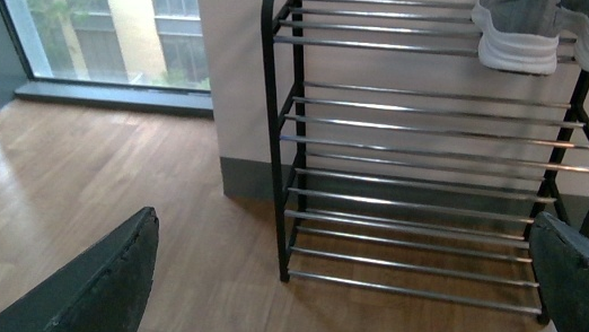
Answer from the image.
[request] gripper pushed 80 cm where it points... still short of the grey sneakers located at column 522, row 10?
[reply] no
[request] Operator check: the grey sneakers located at column 522, row 10 left or right of TCP?
[reply] right
